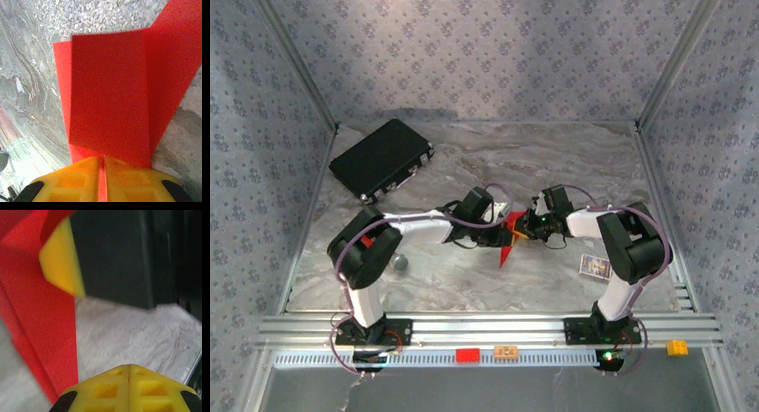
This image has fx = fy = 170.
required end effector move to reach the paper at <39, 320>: Left 0.056 metres; up 0.021 metres; forward 0.023 metres.
